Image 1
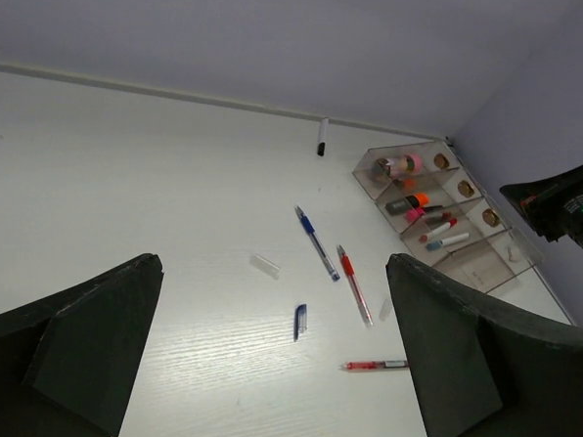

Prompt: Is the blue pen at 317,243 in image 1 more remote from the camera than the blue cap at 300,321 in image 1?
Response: yep

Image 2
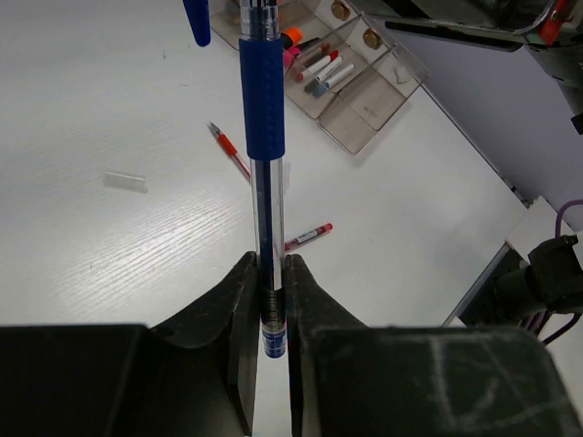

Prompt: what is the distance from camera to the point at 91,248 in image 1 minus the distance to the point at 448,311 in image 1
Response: 34.1 cm

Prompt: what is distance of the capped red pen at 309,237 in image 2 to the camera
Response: 46.1 cm

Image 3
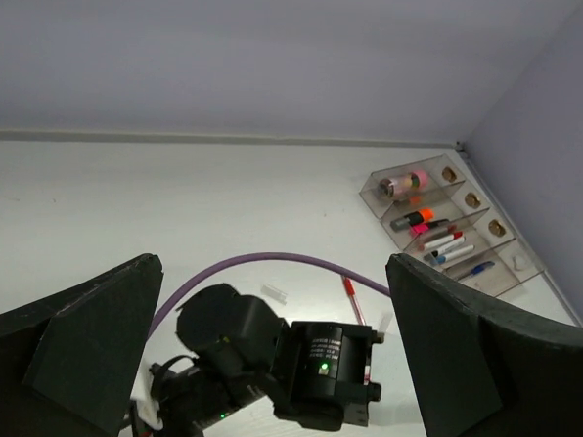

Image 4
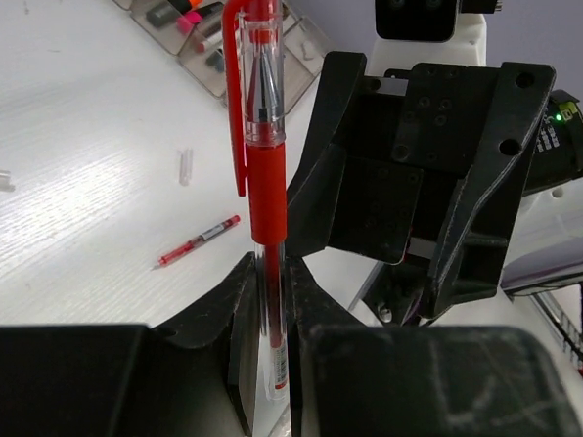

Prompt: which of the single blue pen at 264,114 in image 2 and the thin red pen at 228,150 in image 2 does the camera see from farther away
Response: the thin red pen

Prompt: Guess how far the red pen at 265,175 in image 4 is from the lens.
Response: 10.0 cm

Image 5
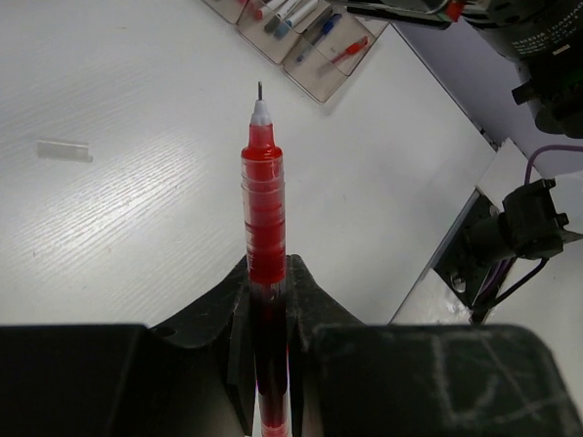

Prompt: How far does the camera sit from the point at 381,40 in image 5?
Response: 65.4 cm

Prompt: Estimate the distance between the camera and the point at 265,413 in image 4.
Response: 38.9 cm

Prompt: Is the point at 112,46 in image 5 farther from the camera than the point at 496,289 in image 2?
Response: nope

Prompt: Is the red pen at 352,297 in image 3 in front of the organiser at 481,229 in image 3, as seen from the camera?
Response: yep

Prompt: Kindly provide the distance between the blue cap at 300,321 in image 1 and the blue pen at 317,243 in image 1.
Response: 13.4 cm

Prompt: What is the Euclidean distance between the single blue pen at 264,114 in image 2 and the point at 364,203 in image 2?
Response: 45.5 cm

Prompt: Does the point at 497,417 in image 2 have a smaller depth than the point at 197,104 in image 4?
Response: yep

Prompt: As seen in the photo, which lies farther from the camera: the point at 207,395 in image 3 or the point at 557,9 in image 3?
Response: the point at 557,9 in image 3

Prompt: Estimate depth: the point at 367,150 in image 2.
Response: 59.1 cm

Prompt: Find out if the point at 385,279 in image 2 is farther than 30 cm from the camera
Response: yep

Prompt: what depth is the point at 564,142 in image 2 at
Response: 67.9 cm

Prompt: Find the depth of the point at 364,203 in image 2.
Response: 53.6 cm

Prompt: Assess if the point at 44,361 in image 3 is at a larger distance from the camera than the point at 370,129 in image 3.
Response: nope

